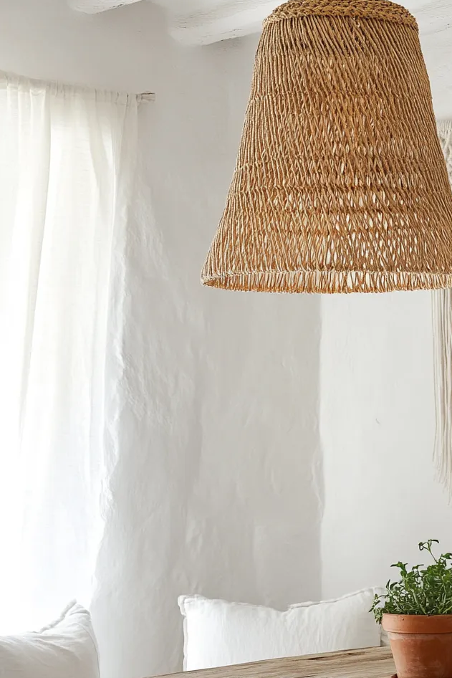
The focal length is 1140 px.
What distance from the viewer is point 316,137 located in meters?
1.85

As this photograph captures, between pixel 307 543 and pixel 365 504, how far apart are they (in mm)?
238

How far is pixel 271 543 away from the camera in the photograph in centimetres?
347

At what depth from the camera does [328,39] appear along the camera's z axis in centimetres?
188

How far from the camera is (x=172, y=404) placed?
10.7ft

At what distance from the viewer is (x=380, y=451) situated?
3.42m

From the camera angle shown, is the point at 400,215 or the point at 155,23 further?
the point at 155,23

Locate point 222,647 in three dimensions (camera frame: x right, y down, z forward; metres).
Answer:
(-0.01, 0.81, 3.01)

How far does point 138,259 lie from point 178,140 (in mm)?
412

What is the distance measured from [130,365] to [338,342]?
2.44ft

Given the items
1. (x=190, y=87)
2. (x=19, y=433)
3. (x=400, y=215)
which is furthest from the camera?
(x=190, y=87)

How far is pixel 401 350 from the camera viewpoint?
3380 mm

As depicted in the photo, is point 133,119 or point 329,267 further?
point 133,119

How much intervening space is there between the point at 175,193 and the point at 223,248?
1406mm

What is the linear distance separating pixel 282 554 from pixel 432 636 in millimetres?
1538

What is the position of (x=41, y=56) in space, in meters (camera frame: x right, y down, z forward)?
(-0.50, -0.76, 3.04)

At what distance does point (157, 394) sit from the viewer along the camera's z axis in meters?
3.23

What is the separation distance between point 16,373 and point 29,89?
741 millimetres

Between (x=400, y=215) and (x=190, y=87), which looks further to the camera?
(x=190, y=87)

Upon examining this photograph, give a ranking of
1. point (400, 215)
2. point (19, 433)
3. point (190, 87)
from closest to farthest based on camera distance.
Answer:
point (400, 215)
point (19, 433)
point (190, 87)

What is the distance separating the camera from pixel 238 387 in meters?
3.45

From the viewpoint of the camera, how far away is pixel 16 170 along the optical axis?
9.61 feet

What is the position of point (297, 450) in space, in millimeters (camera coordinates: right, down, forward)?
(224, 348, 3563)
